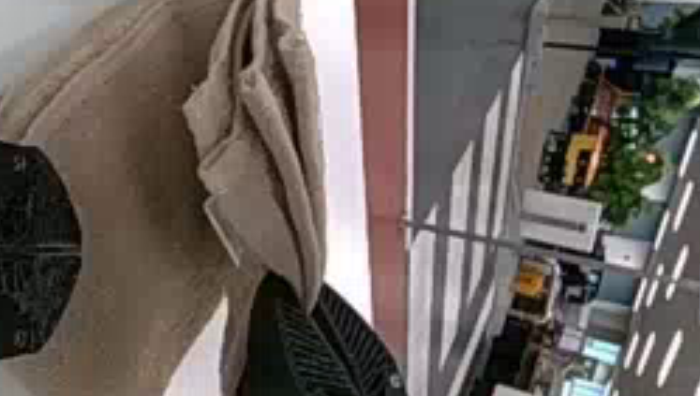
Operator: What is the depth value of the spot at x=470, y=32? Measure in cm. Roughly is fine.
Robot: roughly 453 centimetres
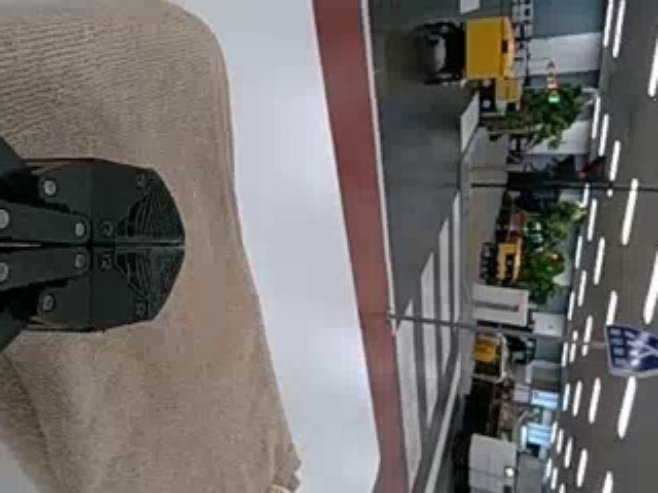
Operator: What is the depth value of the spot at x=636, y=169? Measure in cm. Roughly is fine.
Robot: roughly 766 centimetres
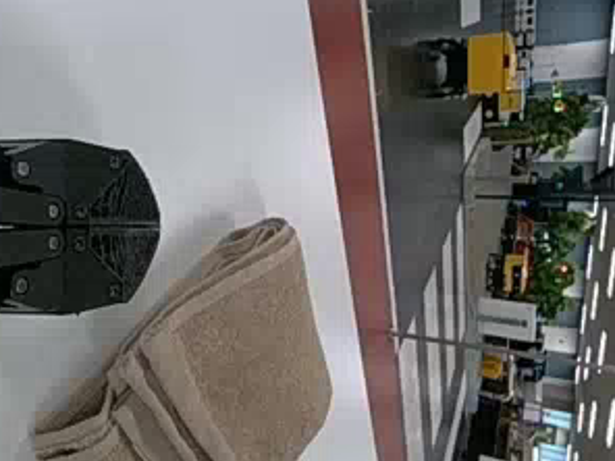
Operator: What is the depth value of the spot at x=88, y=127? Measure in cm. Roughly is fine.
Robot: roughly 24 centimetres
